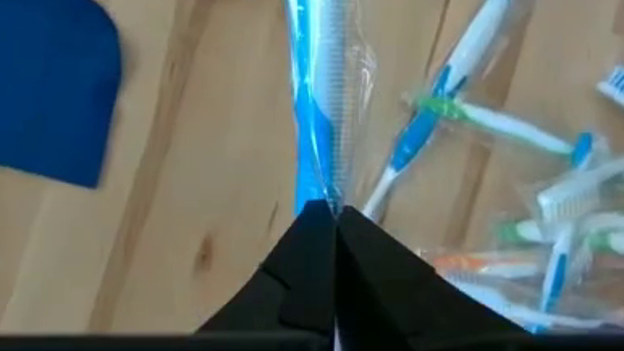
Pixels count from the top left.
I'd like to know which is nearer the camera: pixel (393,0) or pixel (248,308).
pixel (248,308)
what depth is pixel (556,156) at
27.9 cm
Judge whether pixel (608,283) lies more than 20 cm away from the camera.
yep
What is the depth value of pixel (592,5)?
28.1 cm
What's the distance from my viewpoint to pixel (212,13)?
27.2 cm
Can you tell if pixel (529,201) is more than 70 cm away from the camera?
nope
